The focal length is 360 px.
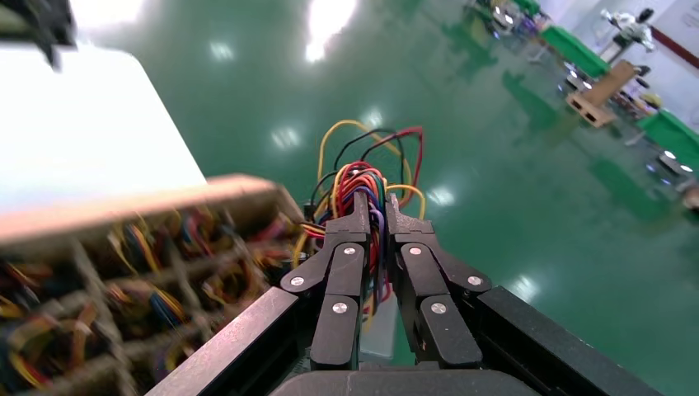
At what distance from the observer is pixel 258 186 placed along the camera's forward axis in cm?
56.1

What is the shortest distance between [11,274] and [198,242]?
0.604ft

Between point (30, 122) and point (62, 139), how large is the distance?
65mm

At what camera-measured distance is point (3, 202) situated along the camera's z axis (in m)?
0.596

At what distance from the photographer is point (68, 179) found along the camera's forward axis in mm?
670

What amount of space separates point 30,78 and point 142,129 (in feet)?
0.793

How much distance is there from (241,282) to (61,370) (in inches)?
8.03

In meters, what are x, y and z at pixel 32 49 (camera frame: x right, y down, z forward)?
(-0.726, -0.348, 0.812)

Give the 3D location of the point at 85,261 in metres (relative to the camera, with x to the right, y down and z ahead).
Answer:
(-0.304, 0.067, 0.406)

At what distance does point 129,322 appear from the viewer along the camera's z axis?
0.410 m

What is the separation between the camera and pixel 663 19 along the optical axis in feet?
15.548

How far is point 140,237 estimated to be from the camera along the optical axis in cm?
42.8

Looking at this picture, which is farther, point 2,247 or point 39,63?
point 39,63

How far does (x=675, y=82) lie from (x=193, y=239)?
6505 mm

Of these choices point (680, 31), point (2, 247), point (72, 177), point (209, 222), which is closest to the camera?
point (2, 247)

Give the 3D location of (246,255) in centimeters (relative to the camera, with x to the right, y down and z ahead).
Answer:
(-14.9, 7.5, 50.5)

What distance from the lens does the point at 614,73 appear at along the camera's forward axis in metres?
4.710

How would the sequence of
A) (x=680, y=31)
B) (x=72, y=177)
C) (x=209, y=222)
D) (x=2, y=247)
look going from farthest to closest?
(x=680, y=31)
(x=72, y=177)
(x=209, y=222)
(x=2, y=247)

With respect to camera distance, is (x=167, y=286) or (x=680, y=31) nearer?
(x=167, y=286)

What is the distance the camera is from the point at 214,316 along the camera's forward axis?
44.0 cm

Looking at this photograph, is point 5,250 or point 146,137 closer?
point 5,250

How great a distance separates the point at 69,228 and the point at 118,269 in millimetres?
69

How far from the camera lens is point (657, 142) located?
471.4 centimetres
